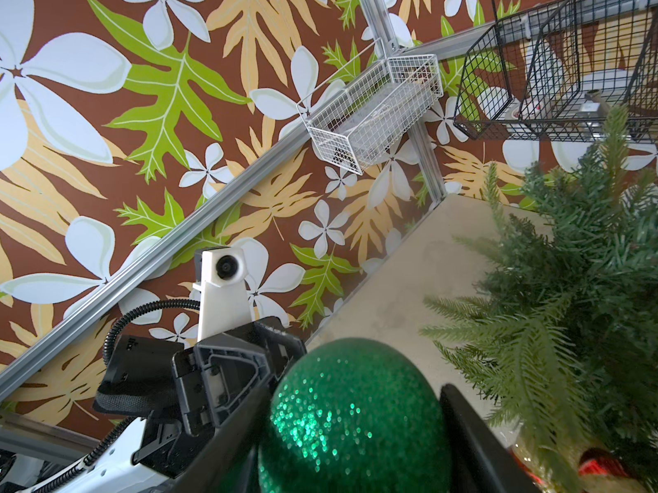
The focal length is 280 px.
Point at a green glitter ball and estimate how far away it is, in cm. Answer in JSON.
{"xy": [353, 428], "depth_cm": 6.8}
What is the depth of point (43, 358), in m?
0.48
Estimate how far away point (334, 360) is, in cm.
8.1
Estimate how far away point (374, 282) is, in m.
0.78
